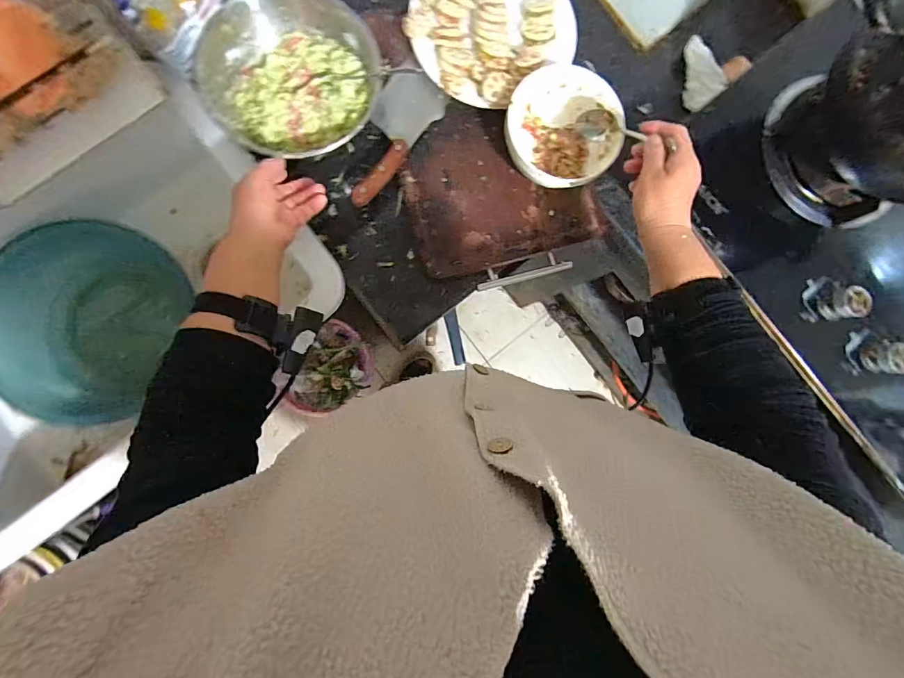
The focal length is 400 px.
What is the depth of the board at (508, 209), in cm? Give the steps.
Edge pixels: (415, 245), (592, 191)
Real size ≈ 27.2 cm
Size in the image = √((592 - 415)² + (245 - 191)²) = 185 px
Depth = focal length · real size / size in the image = 400 · 27.2 / 185 = 58.8 cm
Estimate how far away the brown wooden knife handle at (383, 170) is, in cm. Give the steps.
Edge pixels: (406, 143), (353, 205)
Real size ≈ 11.1 cm
Size in the image = √((406 - 353)² + (205 - 143)²) = 82 px
Depth = focal length · real size / size in the image = 400 · 11.1 / 82 = 54.1 cm
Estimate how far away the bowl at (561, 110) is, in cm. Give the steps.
Edge pixels: (564, 64), (564, 188)
Real size ≈ 17.2 cm
Size in the image = 188 - 64 = 124 px
Depth = focal length · real size / size in the image = 400 · 17.2 / 124 = 55.5 cm
